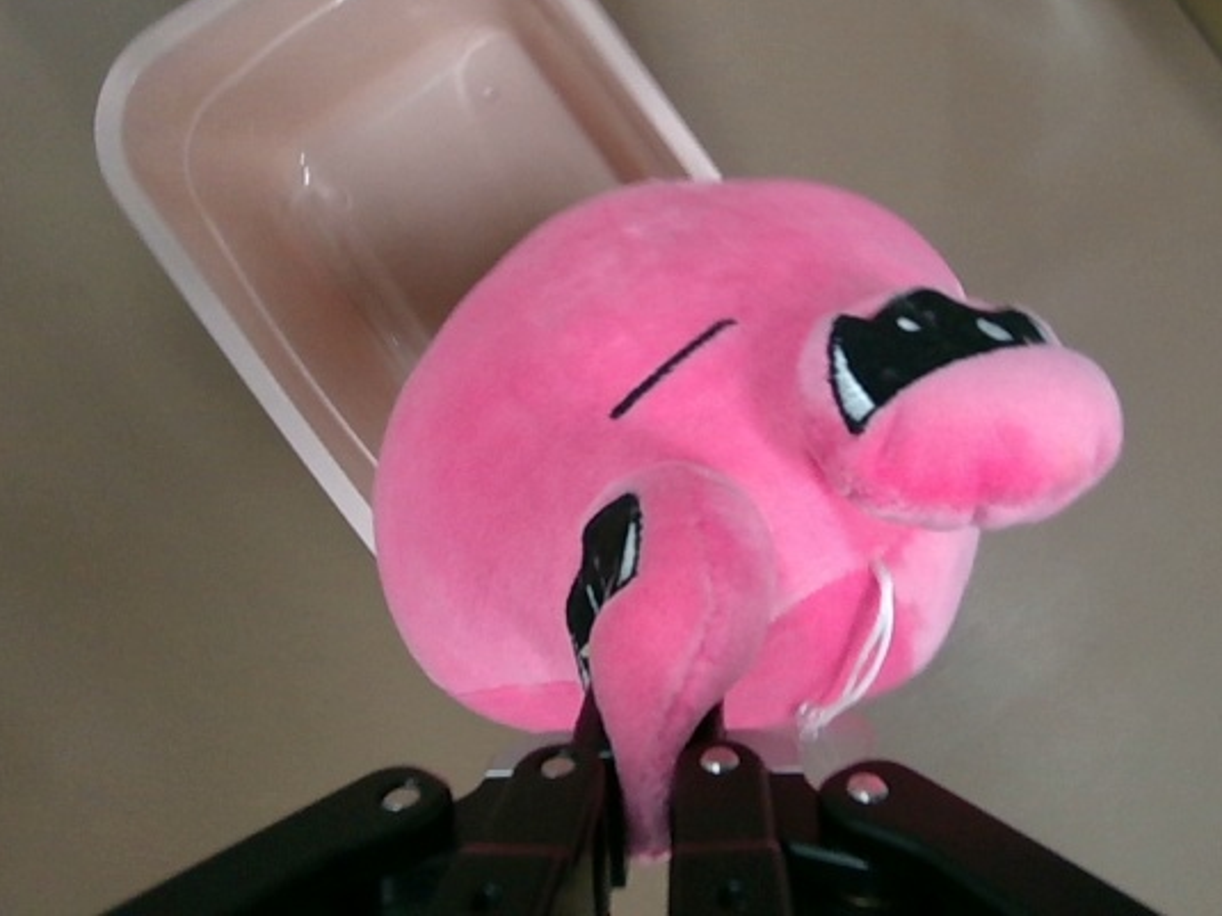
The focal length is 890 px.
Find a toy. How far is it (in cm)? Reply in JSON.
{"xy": [704, 448], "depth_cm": 17.9}
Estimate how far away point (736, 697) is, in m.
0.153
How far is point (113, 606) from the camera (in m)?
0.534
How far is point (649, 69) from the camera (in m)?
0.557
